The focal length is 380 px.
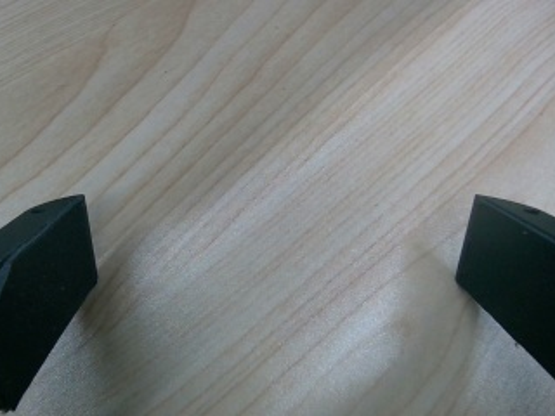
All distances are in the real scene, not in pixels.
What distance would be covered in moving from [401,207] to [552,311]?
47mm

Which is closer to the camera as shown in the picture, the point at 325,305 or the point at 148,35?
the point at 325,305

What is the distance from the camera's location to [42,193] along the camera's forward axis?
10.5cm

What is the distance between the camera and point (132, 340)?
9.2cm

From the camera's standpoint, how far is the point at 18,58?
0.407 ft

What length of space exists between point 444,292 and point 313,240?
0.035 meters

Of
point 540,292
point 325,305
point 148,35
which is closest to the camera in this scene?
point 540,292

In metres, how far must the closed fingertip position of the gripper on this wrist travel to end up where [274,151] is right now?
0.025

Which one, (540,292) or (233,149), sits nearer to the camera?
(540,292)

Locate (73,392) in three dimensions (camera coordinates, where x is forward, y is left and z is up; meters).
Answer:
(0.081, 0.046, -0.042)

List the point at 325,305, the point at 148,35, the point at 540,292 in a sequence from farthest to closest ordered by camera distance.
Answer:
1. the point at 148,35
2. the point at 325,305
3. the point at 540,292

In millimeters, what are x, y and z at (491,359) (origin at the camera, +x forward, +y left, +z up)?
(93, -50, -36)

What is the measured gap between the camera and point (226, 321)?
95 mm

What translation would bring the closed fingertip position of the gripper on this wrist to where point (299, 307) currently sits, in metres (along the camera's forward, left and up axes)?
(-0.016, -0.006, -0.018)

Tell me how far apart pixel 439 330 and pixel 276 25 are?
11.5cm

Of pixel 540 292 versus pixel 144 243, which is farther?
pixel 144 243

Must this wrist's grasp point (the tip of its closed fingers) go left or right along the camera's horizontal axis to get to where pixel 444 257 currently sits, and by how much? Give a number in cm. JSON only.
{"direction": "right", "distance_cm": 4.6}

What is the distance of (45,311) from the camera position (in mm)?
65

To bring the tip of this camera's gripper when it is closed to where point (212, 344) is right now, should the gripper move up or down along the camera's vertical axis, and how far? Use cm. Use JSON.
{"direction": "down", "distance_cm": 2.6}

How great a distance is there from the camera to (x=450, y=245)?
0.109 metres

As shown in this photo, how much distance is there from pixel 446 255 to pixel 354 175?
0.109ft

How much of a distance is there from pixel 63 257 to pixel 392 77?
0.380 feet

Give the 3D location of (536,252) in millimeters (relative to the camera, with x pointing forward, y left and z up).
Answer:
(73, -47, -8)

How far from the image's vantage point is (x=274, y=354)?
0.093 m

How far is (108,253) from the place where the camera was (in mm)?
100

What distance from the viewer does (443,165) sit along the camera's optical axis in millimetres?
119
